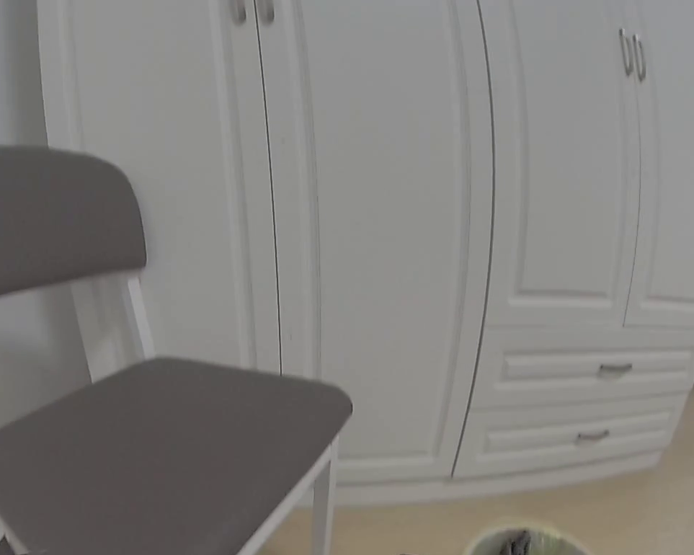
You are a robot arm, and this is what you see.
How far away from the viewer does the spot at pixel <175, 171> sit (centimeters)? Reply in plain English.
The estimated depth of the spot at pixel <175, 171> from the camera is 60 cm.
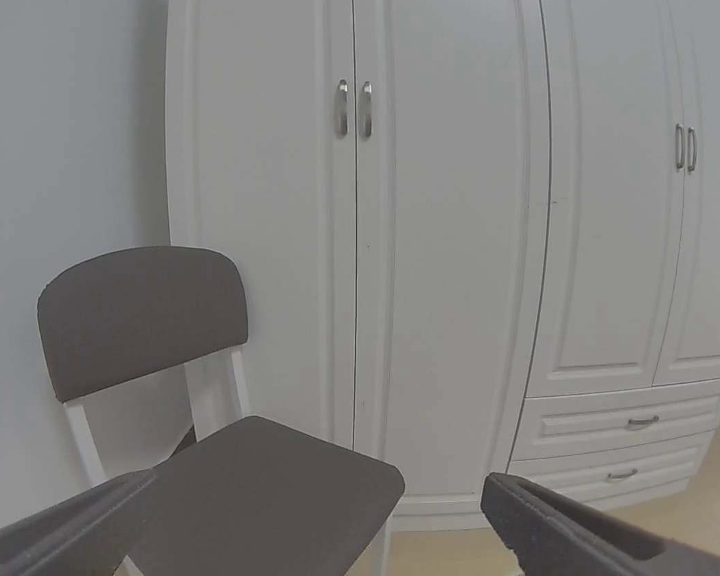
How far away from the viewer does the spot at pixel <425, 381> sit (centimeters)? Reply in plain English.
The estimated depth of the spot at pixel <425, 381> from the camera is 77 cm.
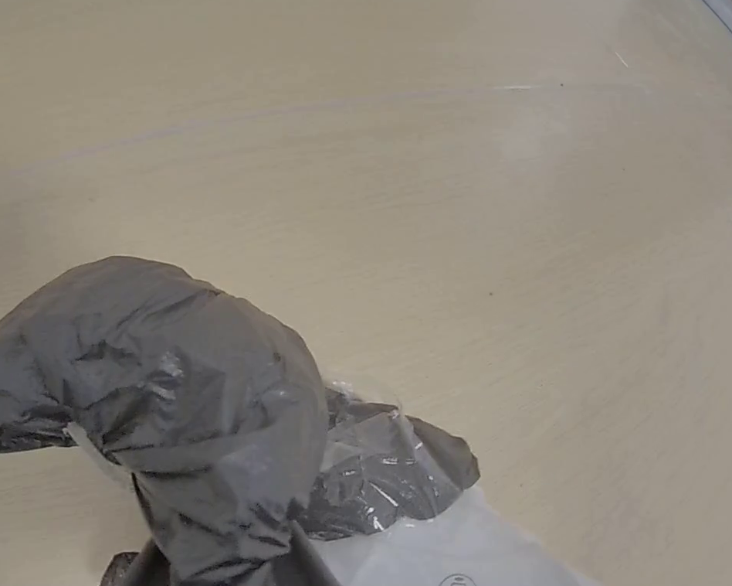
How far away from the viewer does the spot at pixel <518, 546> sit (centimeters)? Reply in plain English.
The estimated depth of the spot at pixel <518, 546> from the camera is 16 cm.
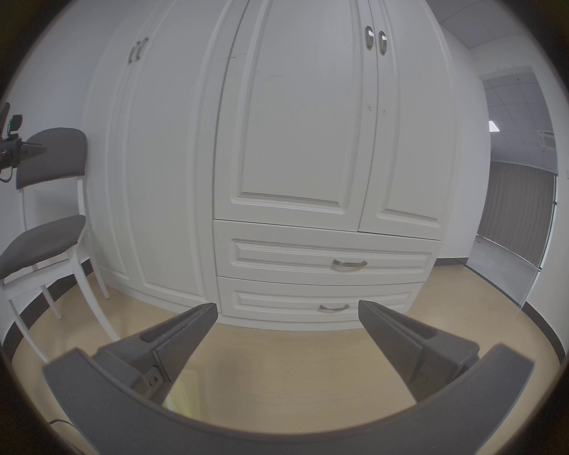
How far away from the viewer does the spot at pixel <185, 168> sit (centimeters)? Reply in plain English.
The estimated depth of the spot at pixel <185, 168> from the camera is 34 cm.
